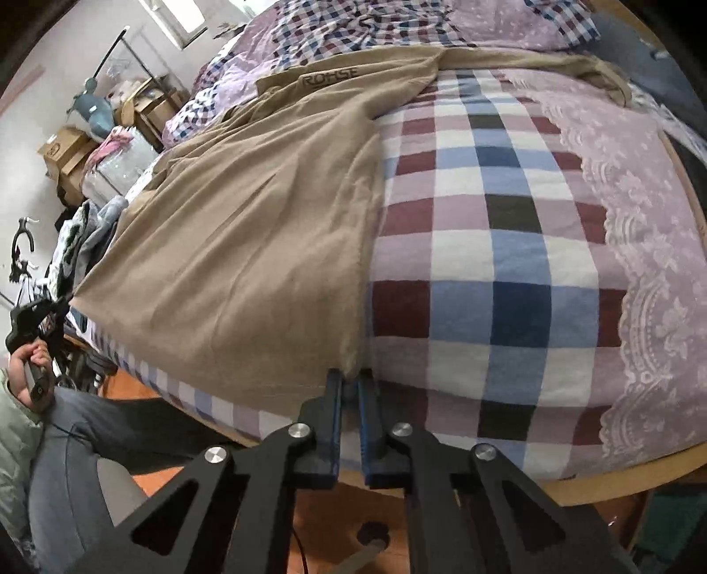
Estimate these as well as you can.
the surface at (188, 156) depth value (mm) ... 347
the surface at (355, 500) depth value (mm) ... 472
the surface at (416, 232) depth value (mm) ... 115
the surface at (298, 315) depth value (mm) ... 129
